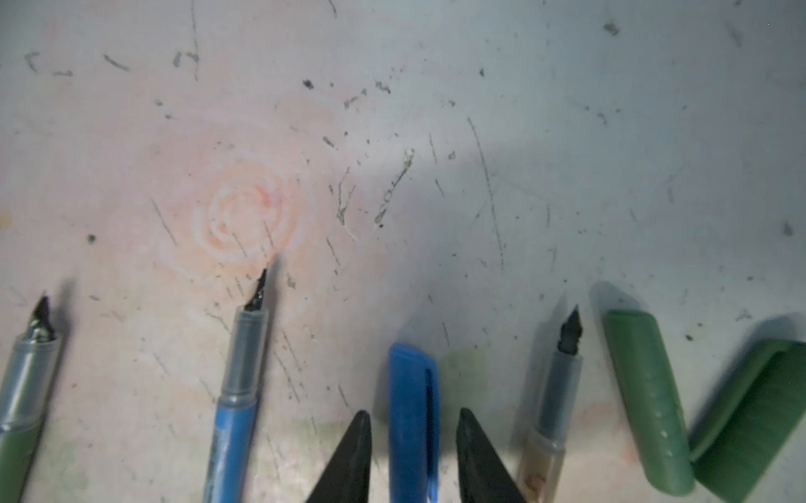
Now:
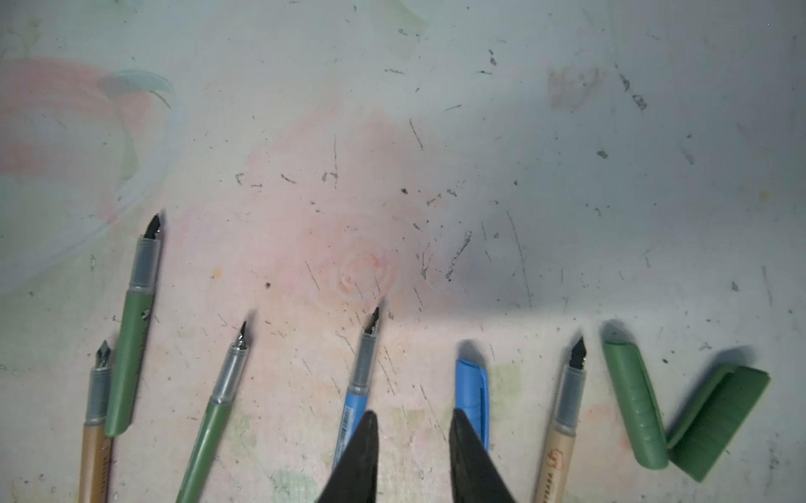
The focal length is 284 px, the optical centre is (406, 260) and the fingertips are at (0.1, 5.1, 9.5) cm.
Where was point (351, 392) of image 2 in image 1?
[223, 405]
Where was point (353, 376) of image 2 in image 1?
[227, 379]
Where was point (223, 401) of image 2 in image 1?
[15, 427]
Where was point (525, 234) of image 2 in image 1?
[496, 153]
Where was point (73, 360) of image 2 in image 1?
out of view
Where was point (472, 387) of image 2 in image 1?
[415, 386]
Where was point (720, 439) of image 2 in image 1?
[768, 446]
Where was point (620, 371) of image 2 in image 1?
[635, 356]
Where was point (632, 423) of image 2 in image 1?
[648, 429]
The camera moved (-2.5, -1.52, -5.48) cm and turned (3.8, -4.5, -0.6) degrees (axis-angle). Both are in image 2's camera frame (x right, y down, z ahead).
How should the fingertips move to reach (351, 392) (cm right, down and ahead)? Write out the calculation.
Same point in image 1: (223, 405)
Lens distortion: small
With the camera's turn undone = (223, 405) rotated by (-3.8, 4.5, 0.6) degrees = (246, 420)
Disparity in x = 246 - 351 = -105 px
Pixels from centre = 246 - 406 = -160 px
Depth = (focal length * move right - pixels from centre * move ahead) / disparity = (284 * (-2.5) - (-160) * (-5.48)) / (-105) = (-710 - 876.8) / (-105) = -1586.8 / (-105) = 15.1 cm
Right of the camera ~ -2.9 cm
Down from the camera ~ 6.6 cm
Offset = (right, down, depth) - fingertips = (-2.9, 6.6, 15.1) - (0.1, 5.1, 9.5) = (-3.0, 1.5, 5.6) cm
If I closed now, would that point be between the fingertips? no
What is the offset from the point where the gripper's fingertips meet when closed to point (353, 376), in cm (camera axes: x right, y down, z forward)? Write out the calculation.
Same point in image 1: (227, 379)
Lens distortion: small
With the camera's turn undone = (227, 379) rotated by (-3.8, 4.5, 0.6) degrees = (251, 394)
Disparity in x = 251 - 353 = -102 px
Pixels from centre = 251 - 406 = -155 px
Depth = (focal length * move right - pixels from centre * move ahead) / disparity = (284 * (-2.5) - (-155) * (-5.48)) / (-102) = (-710 - 849.4) / (-102) = -1559.4 / (-102) = 15.3 cm
Right of the camera ~ -2.9 cm
Down from the camera ~ 5.8 cm
Offset = (right, down, depth) - fingertips = (-2.9, 5.8, 15.3) - (0.1, 5.1, 9.5) = (-3.0, 0.7, 5.8) cm
If I closed now, would that point be between the fingertips? no
